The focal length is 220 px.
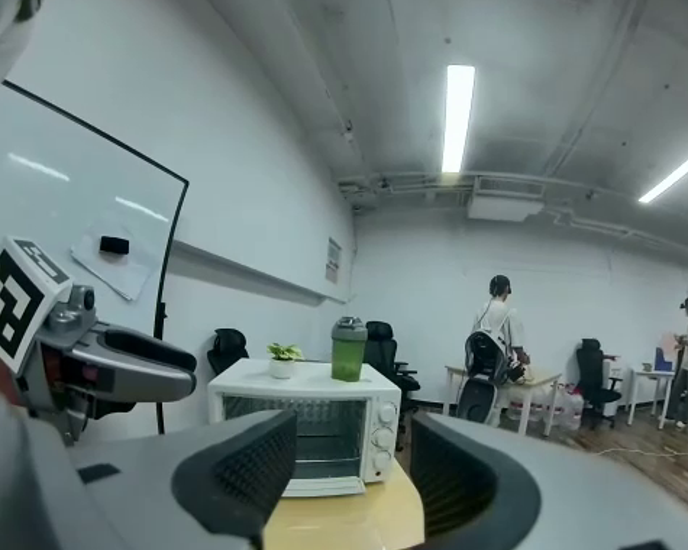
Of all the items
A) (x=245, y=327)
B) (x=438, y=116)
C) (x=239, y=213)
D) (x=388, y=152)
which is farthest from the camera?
(x=388, y=152)

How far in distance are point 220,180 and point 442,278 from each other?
9.606ft

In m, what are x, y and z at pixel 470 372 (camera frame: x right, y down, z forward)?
(1.069, 0.809, 1.554)

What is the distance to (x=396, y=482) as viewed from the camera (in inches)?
15.80

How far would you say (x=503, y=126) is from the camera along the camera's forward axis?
1860 millimetres

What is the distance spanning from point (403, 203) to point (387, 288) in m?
1.47

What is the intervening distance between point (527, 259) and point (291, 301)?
3.31 metres

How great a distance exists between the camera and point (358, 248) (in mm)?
3650

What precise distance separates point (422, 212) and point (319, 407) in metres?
3.40

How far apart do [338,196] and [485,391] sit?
2.90 m

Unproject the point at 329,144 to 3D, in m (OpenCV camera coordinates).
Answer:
(-0.177, -1.518, 2.376)

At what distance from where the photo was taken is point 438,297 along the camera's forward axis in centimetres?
300.5

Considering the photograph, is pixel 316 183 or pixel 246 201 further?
pixel 316 183

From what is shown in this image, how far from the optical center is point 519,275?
262.6cm

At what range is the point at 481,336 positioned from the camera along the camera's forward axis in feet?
4.93

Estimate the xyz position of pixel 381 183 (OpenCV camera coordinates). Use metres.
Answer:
(0.450, -1.136, 2.592)

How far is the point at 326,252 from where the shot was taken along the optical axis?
2755mm

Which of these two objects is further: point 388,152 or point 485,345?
point 388,152

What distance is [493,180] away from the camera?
7.593ft

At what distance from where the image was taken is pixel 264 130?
5.281 feet

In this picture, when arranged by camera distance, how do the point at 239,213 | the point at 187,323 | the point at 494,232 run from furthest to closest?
the point at 494,232 → the point at 239,213 → the point at 187,323

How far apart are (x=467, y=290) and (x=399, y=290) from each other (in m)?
1.01

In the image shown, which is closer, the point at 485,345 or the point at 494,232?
the point at 485,345
